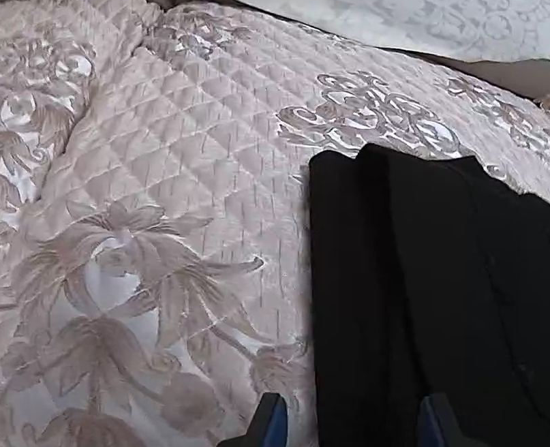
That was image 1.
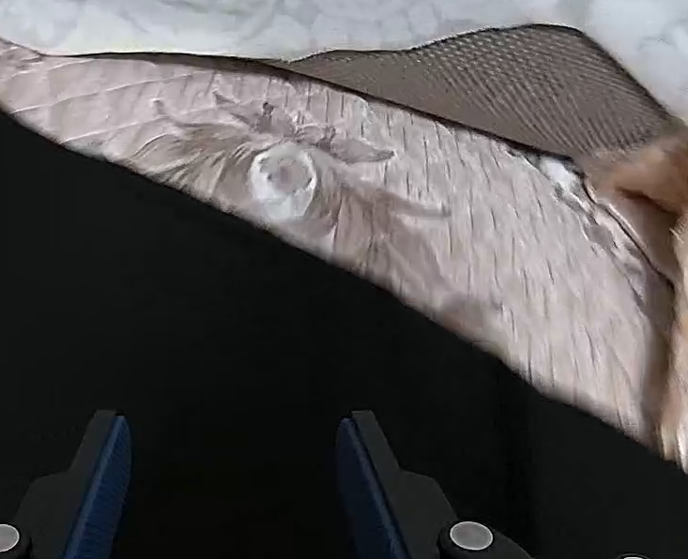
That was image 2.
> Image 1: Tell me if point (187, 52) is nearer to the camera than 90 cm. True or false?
True
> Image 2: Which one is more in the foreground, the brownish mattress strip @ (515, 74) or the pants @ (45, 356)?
The pants
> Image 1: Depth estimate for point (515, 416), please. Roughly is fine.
Roughly 13 cm
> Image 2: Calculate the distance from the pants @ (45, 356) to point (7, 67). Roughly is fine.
Roughly 19 cm
